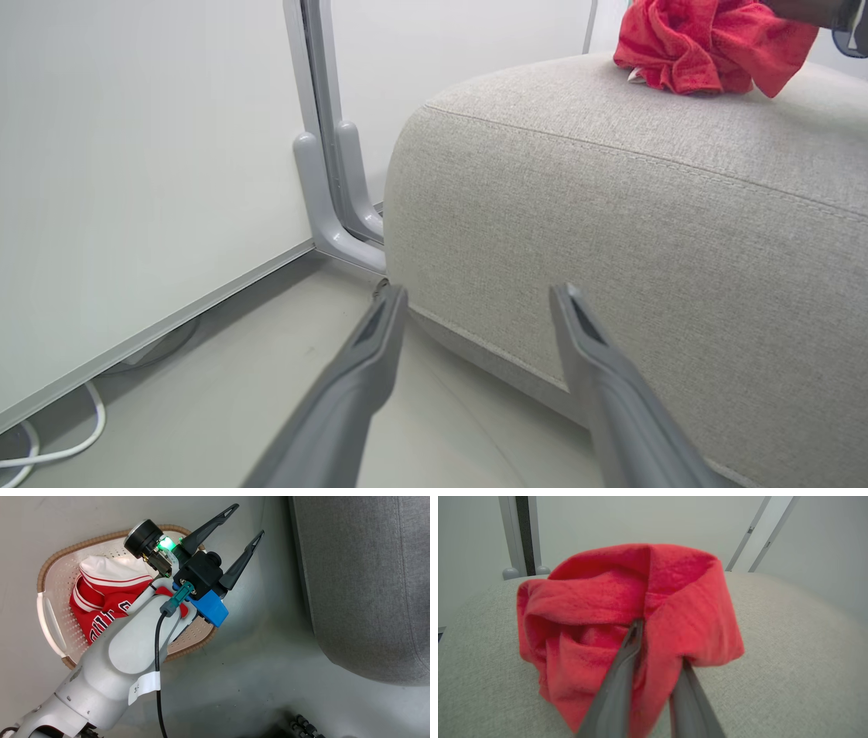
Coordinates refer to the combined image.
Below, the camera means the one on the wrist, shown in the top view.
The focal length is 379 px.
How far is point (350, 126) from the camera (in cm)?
59.9
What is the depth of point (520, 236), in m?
0.309
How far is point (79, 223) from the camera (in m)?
0.342
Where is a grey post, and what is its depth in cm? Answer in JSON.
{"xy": [332, 154], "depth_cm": 59.7}
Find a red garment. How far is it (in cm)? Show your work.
Position in the image: (706, 39)
Endpoints: (617, 44), (809, 50)
Span in pixels = √((809 − 617)² + (50 − 44)²) = 192 px
True span ≈ 15.3 cm
Depth = focal length × true span / span in pixels = 379 × 15.3 / 192 = 30.2 cm
